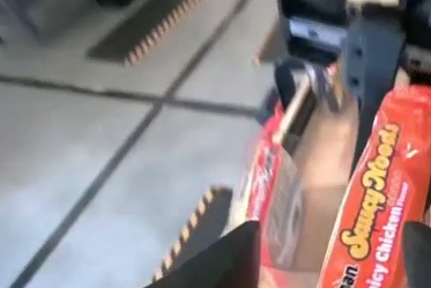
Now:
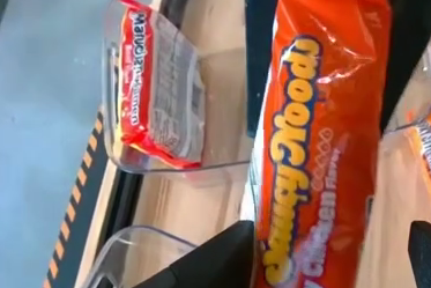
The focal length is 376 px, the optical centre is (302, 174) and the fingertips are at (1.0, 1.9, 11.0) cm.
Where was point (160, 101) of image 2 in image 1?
[273, 211]
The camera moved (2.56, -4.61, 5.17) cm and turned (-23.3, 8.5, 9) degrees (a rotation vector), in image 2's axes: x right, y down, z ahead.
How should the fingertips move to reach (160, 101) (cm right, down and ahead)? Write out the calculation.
Match in image 1: (273, 211)
Lens distortion: small
Without the rotation = (273, 211) rotated by (23.3, -8.5, -9) degrees = (207, 63)
Shift in x = 207 − 160 = 47 px
Pixels from centre = 207 − 302 = -95 px
Depth = (focal length × move right − pixels from centre × move ahead) / shift = (376 × 2.56 − (-95) × 5.17) / 47 = (962.56 − (-491.15)) / 47 = 1453.71 / 47 = 30.9 cm
Right of the camera ≈ -11.8 cm
Down from the camera ≈ -6.1 cm
Offset = (right, down, depth) − fingertips = (-11.8, -6.1, 30.9) − (1.0, 1.9, 11.0) = (-12.8, -8.0, 19.9) cm
Between the fingers? no
